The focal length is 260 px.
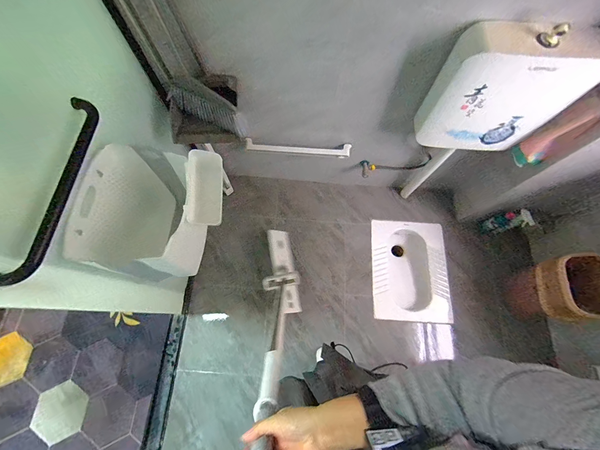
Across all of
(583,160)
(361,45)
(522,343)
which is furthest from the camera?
(522,343)

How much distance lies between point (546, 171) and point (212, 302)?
1610 millimetres

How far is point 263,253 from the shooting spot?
4.744 feet

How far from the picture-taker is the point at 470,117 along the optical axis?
33.29 inches

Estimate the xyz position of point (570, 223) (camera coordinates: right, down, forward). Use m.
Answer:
(1.197, -0.007, 1.153)

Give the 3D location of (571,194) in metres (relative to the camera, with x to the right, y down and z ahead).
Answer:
(1.137, -0.129, 1.090)

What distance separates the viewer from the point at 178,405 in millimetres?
1158

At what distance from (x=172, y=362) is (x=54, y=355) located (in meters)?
0.516

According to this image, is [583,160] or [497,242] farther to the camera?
[497,242]

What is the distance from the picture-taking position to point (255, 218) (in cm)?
147.9

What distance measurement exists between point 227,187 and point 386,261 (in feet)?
3.227

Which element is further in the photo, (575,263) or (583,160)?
(575,263)

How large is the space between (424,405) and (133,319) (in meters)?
1.361

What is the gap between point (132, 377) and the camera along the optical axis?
1.230 metres

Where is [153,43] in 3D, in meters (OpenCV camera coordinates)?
(-0.431, -0.532, 0.765)

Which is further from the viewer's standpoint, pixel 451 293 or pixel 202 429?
pixel 451 293

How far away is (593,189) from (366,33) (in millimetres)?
1069

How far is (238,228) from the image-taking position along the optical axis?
144.5 centimetres

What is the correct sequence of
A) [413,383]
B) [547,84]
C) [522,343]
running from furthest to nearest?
[522,343], [547,84], [413,383]

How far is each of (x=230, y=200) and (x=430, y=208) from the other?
3.774 ft

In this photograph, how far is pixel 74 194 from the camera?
2.076 feet

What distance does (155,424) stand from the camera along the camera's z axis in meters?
1.120

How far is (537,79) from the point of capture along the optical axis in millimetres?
706
